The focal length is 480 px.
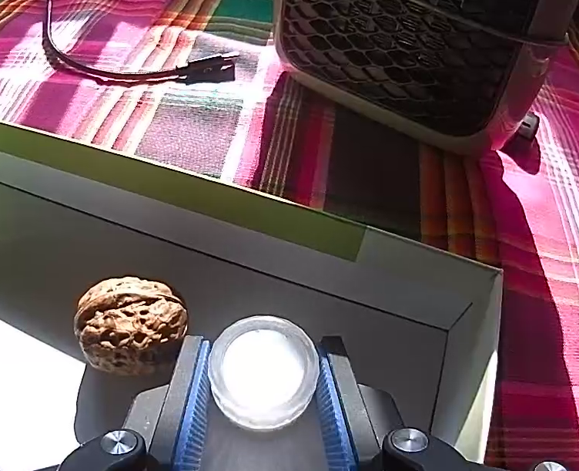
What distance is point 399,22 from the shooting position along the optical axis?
0.16 m

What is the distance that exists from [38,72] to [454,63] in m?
0.19

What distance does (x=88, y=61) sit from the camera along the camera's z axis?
8.41 inches

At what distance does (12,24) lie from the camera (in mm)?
237

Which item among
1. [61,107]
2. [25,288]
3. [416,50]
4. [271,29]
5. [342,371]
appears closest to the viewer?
[342,371]

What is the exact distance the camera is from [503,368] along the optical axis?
139mm

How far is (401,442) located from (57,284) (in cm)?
11.3

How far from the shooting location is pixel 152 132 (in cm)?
18.5

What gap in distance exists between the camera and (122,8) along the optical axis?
253 mm

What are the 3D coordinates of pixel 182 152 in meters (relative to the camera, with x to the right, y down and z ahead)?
(-0.042, -0.032, 0.179)

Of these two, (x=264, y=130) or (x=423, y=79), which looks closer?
(x=423, y=79)

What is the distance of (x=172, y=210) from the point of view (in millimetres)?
138

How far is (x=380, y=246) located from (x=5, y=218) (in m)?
0.13

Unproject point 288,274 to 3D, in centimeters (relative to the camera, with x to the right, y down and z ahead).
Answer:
(0.0, 1.2, 14.4)

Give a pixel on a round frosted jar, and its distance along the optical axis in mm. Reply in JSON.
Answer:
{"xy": [263, 371], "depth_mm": 113}

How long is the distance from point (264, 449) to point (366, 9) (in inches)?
5.91

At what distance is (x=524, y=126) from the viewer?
0.20 metres
